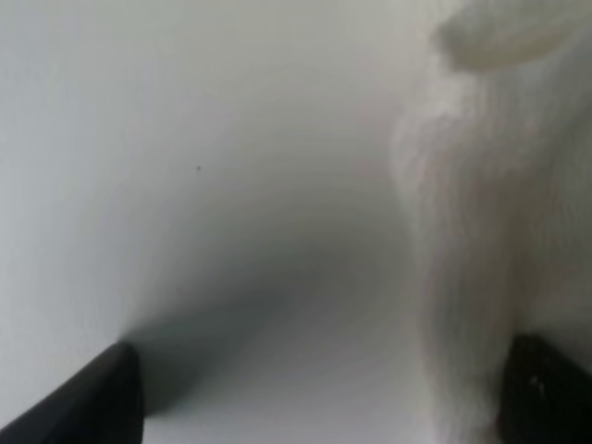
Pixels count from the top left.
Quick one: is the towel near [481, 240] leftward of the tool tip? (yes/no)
no
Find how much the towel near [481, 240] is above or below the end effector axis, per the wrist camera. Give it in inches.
up by 1.2 in
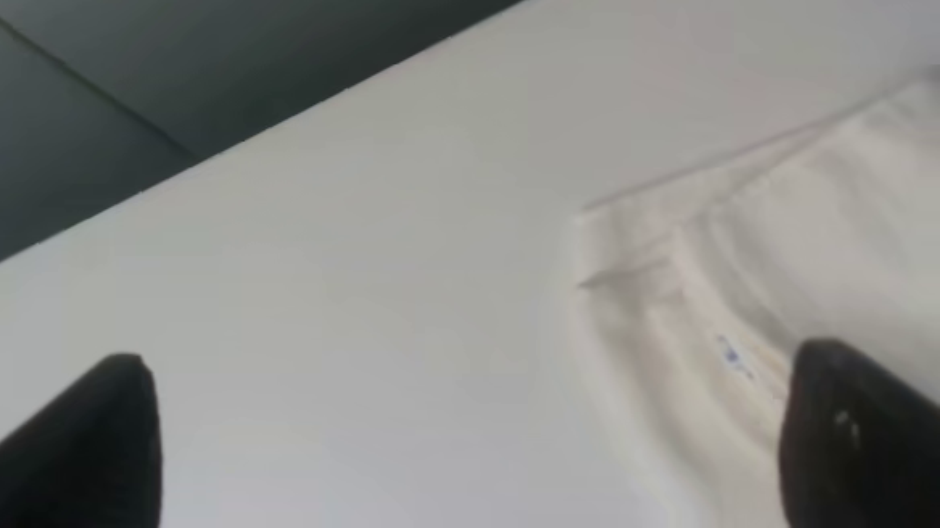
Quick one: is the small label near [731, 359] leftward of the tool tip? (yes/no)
no
